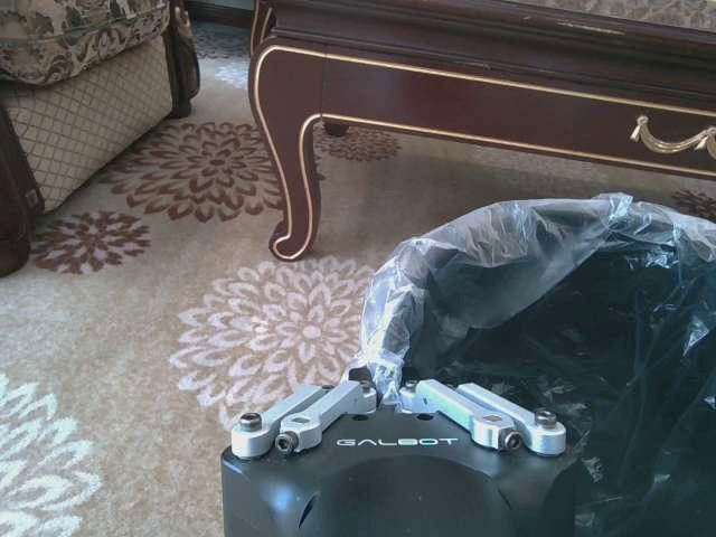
pixel (120, 148) depth value (inches): 43
pixel (30, 135) depth value (inches): 31
pixel (468, 88) depth value (inches): 26
pixel (79, 318) depth value (inches): 29
pixel (179, 351) depth value (inches): 28
